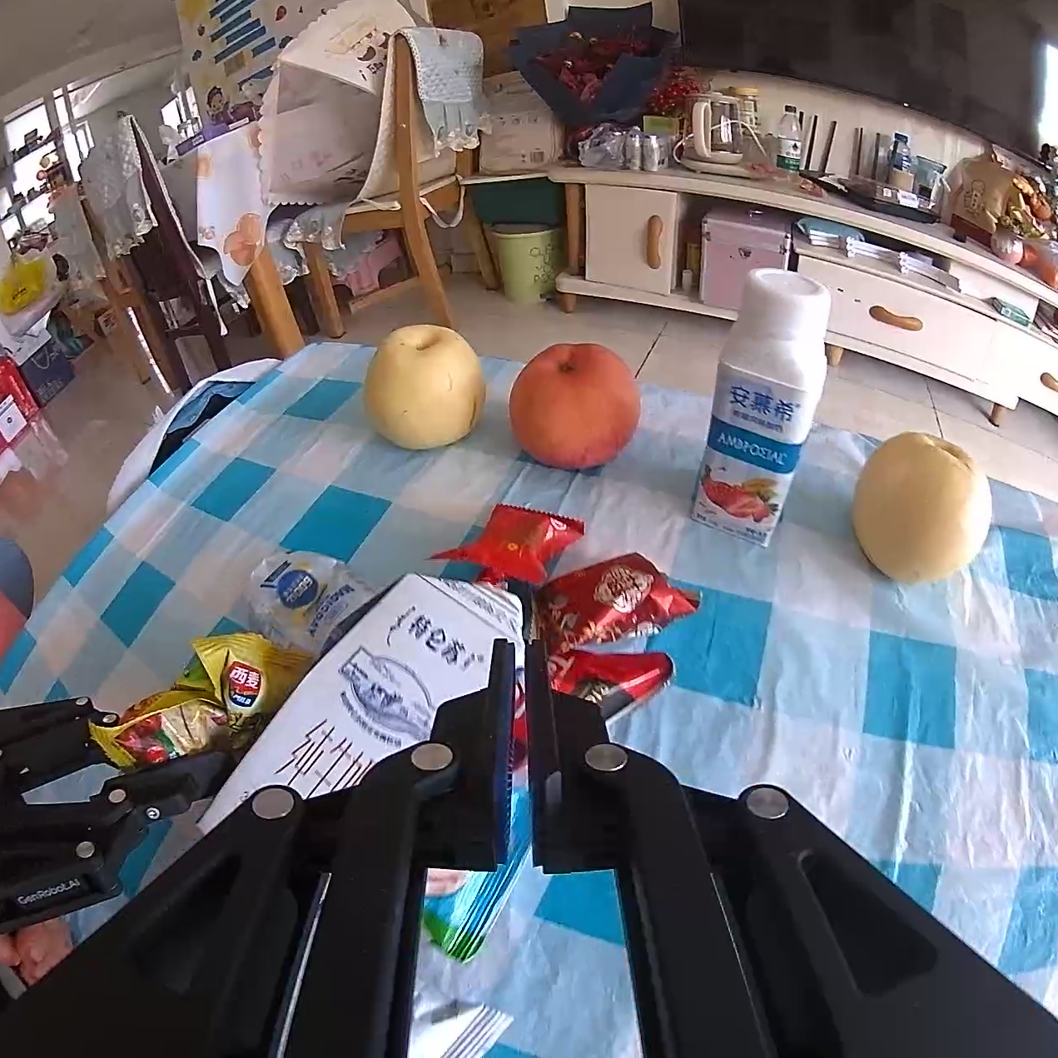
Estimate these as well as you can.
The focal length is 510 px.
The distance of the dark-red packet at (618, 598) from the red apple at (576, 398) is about 4.5 in.
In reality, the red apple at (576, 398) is 2.9 in wide.
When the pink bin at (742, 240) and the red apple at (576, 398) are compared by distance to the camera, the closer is the red apple.
